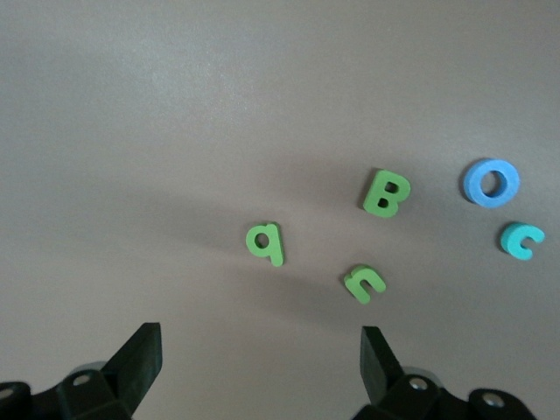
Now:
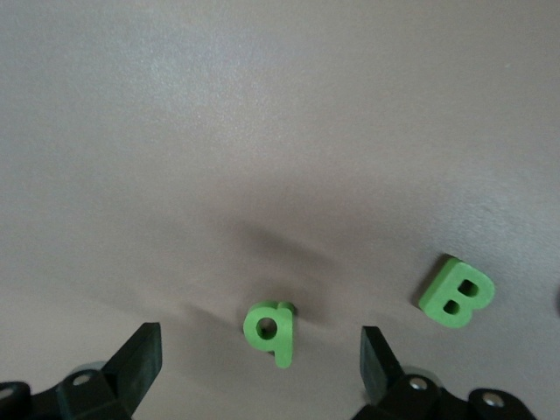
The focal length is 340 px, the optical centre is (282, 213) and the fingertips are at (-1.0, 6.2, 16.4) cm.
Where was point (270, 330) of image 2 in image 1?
[264, 241]
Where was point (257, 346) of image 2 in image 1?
[257, 254]
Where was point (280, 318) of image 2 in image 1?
[269, 232]
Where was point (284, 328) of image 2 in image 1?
[274, 238]
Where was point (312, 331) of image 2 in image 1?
[294, 238]
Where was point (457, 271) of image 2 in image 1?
[381, 177]
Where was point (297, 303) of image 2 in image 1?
[279, 221]
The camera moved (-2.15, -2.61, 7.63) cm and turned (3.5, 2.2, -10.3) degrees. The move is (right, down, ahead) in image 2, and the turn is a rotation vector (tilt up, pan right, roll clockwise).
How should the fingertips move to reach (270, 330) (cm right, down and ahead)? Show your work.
Match in image 1: (264, 241)
Lens distortion: small
Corrected for the turn = (264, 241) rotated by (-3.5, -2.2, 10.3) degrees = (244, 257)
Shift in y = 257 - 330 = -73 px
Pixels from centre = 257 - 213 = 44 px
Depth = (focal length * move down - pixels from centre * move ahead) / shift = (340 * (-2.61) - 44 * 7.63) / (-73) = (-887.4 - 335.72) / (-73) = -1223.12 / (-73) = 16.8 cm
Right of the camera = (x - centre x) * depth / focal length = (270 - 282) * 16.8 / 340 = -0.6 cm
Down from the camera = (y - centre y) * depth / focal length = (330 - 213) * 16.8 / 340 = 5.8 cm
Offset = (right, down, depth) - fingertips = (-0.6, 5.8, 16.8) - (-1.0, 6.2, 16.4) = (0.4, -0.4, 0.4) cm
Would the fingertips close on that exact spot? yes
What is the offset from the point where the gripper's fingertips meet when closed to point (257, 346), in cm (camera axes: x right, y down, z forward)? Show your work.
Match in image 1: (257, 254)
Lens distortion: small
Corrected for the turn = (257, 254) rotated by (-3.5, -2.2, 10.3) degrees = (235, 269)
Shift in y = 269 - 346 = -77 px
Pixels from centre = 269 - 213 = 56 px
Depth = (focal length * move down - pixels from centre * move ahead) / shift = (340 * (-2.61) - 56 * 7.63) / (-77) = (-887.4 - 427.28) / (-77) = -1314.68 / (-77) = 17.1 cm
Right of the camera = (x - centre x) * depth / focal length = (257 - 282) * 17.1 / 340 = -1.3 cm
Down from the camera = (y - centre y) * depth / focal length = (346 - 213) * 17.1 / 340 = 6.7 cm
Offset = (right, down, depth) - fingertips = (-1.3, 6.7, 17.1) - (-1.0, 6.2, 16.4) = (-0.3, 0.5, 0.7) cm
Would the fingertips close on that exact spot? maybe
